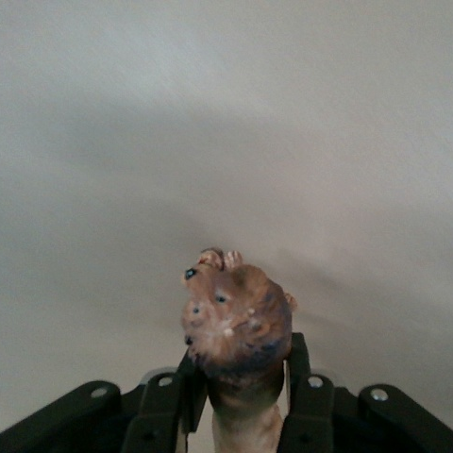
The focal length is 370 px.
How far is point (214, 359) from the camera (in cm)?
10.4
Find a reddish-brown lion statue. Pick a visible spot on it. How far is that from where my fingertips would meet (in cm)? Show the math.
Where the fingertips would meet: at (248, 368), depth ≈ 16.4 cm
Reddish-brown lion statue: at (235, 325), depth ≈ 10.4 cm
Ahead = object depth - fingertip depth = 10.4 - 16.4 = -6.0 cm
Right of the fingertips ≈ 0.0 cm
Down from the fingertips ≈ -3.5 cm
Total distance = sqrt(ahead^2 + right^2 + down^2) = sqrt((-6.0)^2 + 0.0^2 + (-3.5)^2) = 6.9 cm
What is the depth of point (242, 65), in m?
0.188
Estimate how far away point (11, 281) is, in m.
0.243
